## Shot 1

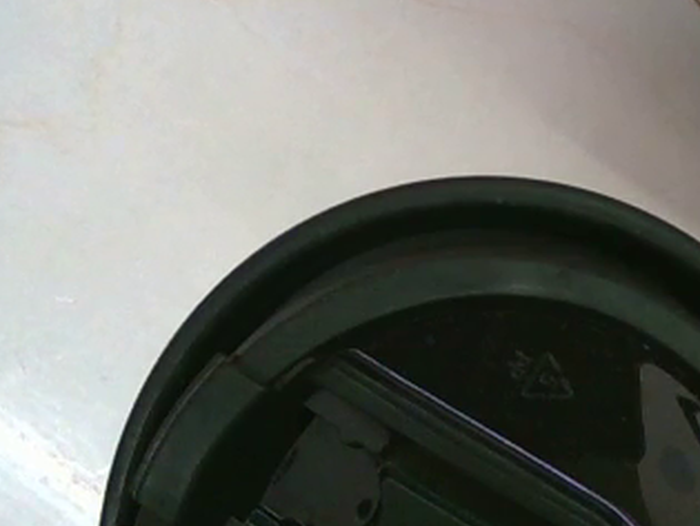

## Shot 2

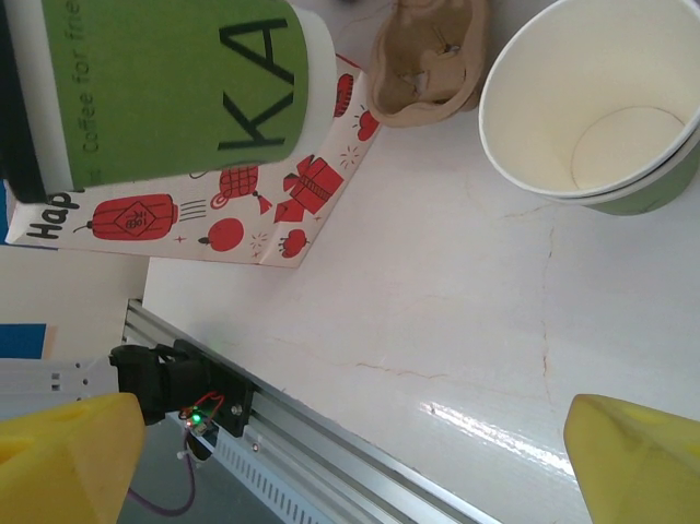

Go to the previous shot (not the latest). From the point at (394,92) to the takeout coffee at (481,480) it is 6.1 in.
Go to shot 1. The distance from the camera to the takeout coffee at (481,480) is 3.3 in.
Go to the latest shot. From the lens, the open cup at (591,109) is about 9.9 in away.
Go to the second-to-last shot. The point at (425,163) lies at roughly 8.7 in from the camera.
